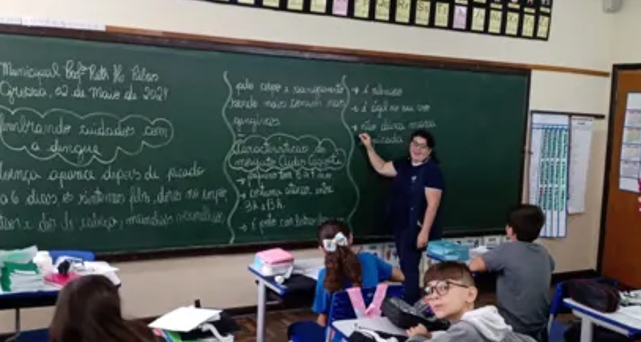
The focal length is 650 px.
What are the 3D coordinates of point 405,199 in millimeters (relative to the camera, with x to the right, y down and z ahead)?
(569, 190, 4369)

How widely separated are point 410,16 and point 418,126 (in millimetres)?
805

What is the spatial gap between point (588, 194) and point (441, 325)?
380 centimetres

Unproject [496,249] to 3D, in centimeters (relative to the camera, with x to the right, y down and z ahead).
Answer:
(84, 37, 312)

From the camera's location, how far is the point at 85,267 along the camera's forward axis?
2.90m

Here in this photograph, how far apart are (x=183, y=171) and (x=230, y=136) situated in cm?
38

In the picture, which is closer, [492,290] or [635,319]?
[635,319]

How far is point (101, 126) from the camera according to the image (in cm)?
372

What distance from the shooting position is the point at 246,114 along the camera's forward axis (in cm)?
416

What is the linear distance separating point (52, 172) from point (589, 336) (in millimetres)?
2915

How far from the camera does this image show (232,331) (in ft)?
7.62

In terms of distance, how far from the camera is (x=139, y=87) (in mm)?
3794

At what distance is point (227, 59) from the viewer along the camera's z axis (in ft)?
13.3

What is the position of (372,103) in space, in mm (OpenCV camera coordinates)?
(368, -483, 4610)

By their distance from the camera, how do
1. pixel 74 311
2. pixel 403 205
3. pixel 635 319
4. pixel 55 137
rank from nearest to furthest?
pixel 74 311, pixel 635 319, pixel 55 137, pixel 403 205

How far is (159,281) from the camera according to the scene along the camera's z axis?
13.2 ft

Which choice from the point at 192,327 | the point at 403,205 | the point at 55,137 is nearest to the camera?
the point at 192,327

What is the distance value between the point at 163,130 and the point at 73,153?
540 millimetres

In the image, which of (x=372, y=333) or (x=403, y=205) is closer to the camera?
(x=372, y=333)

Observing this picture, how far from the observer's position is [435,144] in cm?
491

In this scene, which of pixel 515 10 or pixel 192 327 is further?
pixel 515 10

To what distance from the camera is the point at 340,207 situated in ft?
15.0

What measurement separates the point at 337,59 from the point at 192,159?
123cm
